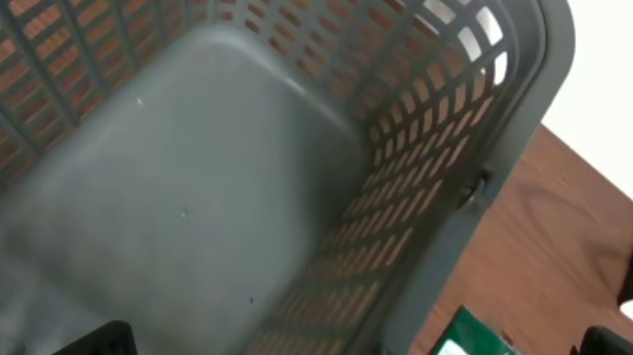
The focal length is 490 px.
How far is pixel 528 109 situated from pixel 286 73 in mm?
336

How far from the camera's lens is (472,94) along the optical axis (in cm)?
32.3

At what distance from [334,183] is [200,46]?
19.9cm

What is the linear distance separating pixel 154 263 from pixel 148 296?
2.9cm

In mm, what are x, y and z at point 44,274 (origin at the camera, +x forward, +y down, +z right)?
(431, 81, -227)

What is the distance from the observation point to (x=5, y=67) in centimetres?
33.4

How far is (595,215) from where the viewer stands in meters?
0.591

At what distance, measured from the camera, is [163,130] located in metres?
0.490

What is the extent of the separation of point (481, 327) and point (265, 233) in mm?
249

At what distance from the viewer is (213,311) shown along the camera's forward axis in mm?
452

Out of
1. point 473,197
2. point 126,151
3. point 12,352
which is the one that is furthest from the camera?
point 126,151

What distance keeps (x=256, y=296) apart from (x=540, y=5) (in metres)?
0.341

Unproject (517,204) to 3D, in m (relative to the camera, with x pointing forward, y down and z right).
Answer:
(0.568, 0.033, 0.241)

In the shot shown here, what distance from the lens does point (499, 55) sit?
0.293 metres

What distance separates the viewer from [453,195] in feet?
0.746

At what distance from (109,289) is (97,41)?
0.207 metres

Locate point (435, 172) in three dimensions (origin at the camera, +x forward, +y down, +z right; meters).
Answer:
(0.289, -0.003, 0.072)

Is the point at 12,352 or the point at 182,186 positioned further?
the point at 182,186

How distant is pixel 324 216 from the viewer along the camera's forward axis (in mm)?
501

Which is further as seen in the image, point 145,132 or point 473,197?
point 145,132

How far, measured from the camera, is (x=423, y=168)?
32.0cm

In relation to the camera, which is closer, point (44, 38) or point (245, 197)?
point (44, 38)

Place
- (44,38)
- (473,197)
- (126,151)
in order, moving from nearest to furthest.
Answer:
(473,197) → (44,38) → (126,151)
